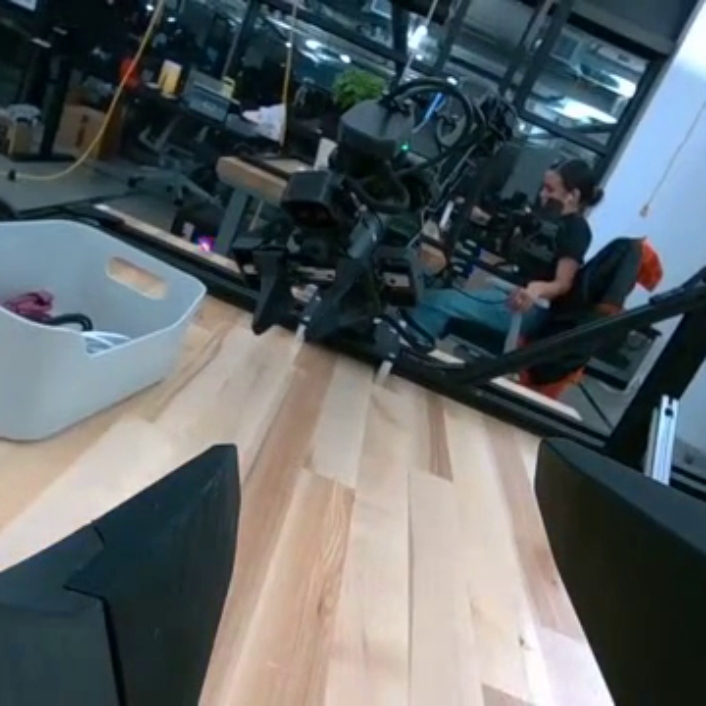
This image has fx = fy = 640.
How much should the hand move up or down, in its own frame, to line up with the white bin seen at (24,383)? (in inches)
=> down 3
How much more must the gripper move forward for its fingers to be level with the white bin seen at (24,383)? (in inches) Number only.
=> 9
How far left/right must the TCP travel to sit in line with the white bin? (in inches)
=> left 7
